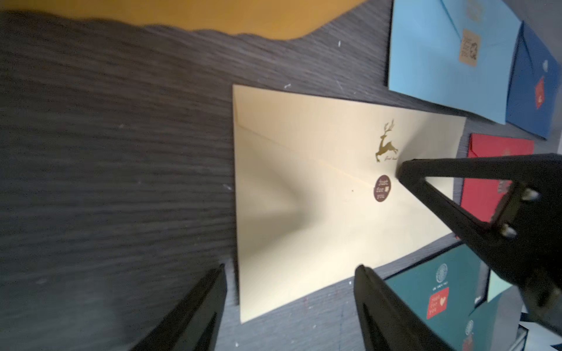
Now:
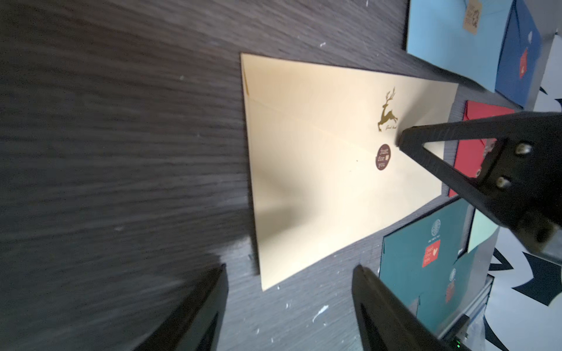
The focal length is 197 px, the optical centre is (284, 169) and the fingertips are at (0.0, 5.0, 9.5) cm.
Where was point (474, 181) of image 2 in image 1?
[481, 225]
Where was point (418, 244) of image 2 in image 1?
[421, 292]
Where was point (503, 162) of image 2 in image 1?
[511, 207]
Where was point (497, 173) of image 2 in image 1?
[504, 218]
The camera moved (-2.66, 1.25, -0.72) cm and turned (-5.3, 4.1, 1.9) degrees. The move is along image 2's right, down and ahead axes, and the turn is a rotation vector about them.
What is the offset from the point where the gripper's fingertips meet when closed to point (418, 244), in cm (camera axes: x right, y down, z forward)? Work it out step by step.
Same point in image 1: (421, 292)
Lens distortion: small
Corrected for the turn = (421, 292) rotated by (5.3, -4.1, -1.9) degrees = (398, 259)
Shift in x = 398 - 418 = -20 px
Pixels from centre = 398 - 284 = 114 px
Depth = (focal length * move right - pixels from centre * move ahead) / shift = (197 * (-2.66) - 114 * (-0.72)) / (-20) = (-524.02 - (-82.08)) / (-20) = -441.94 / (-20) = 22.1 cm
Right of the camera ~ 15.0 cm
Down from the camera ~ 7.9 cm
Offset = (right, down, depth) - fingertips = (15.0, 7.9, 22.1) - (0.0, 5.0, 9.5) = (15.0, 2.9, 12.6) cm
Between the fingers? no
